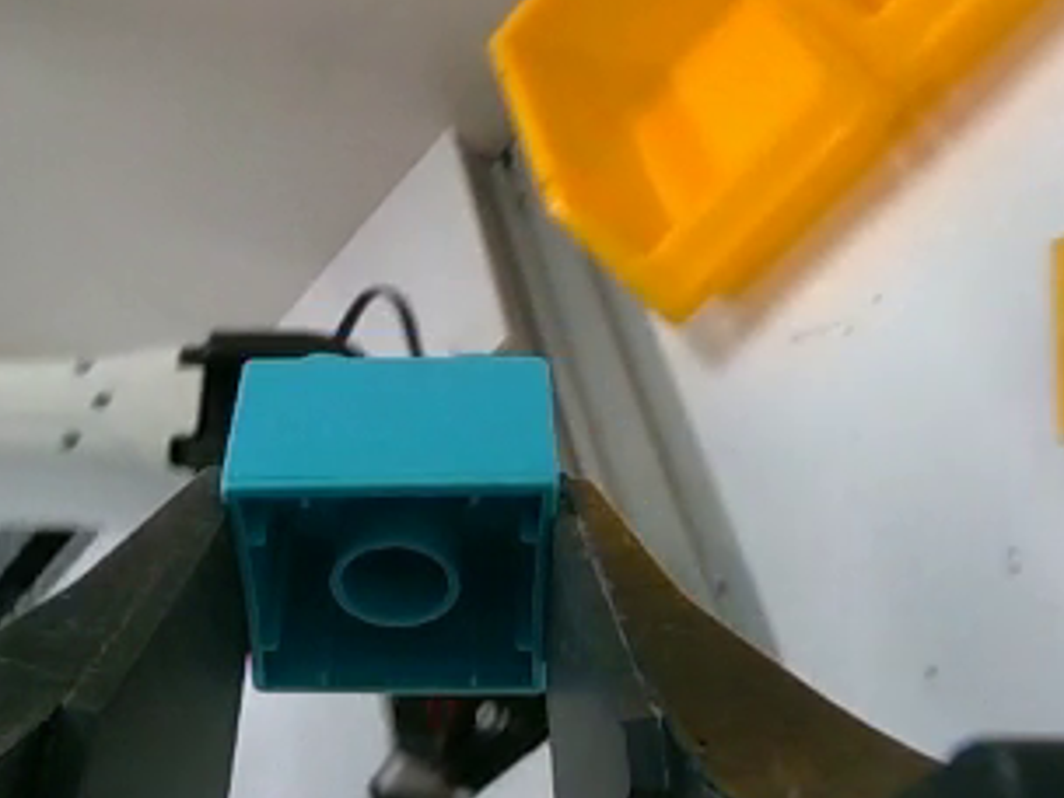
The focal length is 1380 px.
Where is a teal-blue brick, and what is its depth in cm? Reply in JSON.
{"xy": [393, 484], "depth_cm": 12.8}
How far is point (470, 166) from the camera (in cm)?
78.5
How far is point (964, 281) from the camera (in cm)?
46.0
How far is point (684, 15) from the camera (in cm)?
63.7
